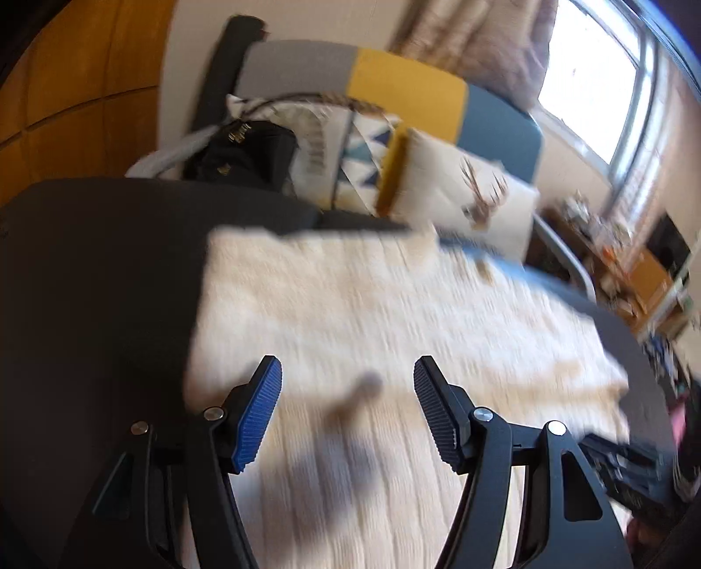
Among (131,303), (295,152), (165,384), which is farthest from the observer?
(295,152)

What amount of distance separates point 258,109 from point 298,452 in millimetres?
799

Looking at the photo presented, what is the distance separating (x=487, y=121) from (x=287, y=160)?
68.3cm

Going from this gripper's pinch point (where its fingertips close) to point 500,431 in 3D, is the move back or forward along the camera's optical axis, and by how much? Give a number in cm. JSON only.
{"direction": "back", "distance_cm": 6.7}

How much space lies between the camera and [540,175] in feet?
3.207

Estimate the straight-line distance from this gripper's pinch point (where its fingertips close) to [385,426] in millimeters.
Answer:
53

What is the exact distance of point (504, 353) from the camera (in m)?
0.215

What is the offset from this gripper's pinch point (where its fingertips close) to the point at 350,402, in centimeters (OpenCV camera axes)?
(0.3, 3.0, 2.1)

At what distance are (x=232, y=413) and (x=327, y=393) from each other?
84 mm

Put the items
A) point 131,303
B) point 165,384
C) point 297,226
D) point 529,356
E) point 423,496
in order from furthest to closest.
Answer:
point 297,226, point 529,356, point 131,303, point 165,384, point 423,496

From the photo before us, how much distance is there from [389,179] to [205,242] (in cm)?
65.4

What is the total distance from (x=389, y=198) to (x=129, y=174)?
2.335 ft

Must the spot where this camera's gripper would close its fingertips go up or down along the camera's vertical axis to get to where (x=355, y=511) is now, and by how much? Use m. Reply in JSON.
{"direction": "down", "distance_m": 0.078}

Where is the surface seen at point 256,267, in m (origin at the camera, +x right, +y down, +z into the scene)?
(-0.068, -0.019, 0.199)

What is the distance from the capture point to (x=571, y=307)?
36.9cm

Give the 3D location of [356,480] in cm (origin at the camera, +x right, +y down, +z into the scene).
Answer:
(0.6, 10.0, 11.9)

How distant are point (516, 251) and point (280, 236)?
83.0 cm

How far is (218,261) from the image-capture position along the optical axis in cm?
19.1

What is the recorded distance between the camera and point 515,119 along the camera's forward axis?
0.683m

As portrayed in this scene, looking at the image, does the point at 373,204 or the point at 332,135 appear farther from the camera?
the point at 373,204

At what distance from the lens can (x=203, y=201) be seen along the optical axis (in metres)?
0.306

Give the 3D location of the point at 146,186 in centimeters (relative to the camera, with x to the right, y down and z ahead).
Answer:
(-30.9, -16.4, 31.3)

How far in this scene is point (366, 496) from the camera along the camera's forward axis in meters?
0.113

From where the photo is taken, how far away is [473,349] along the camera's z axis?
0.690ft

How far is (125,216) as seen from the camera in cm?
25.4

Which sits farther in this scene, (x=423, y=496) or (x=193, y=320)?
(x=193, y=320)

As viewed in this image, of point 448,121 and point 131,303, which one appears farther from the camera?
point 448,121
